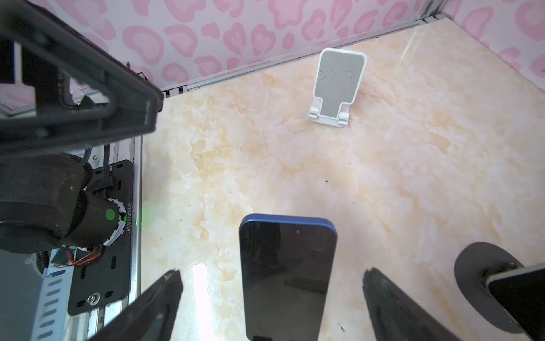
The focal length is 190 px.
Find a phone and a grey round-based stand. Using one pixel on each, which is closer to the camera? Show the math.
Phone: pixel (286, 245), depth ≈ 14.0 cm
Grey round-based stand: pixel (483, 259), depth ≈ 23.5 cm
Depths: 14.0 < 23.5
Closer to the camera: phone
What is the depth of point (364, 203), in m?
0.276
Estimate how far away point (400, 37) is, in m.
0.423
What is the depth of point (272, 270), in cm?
15.3
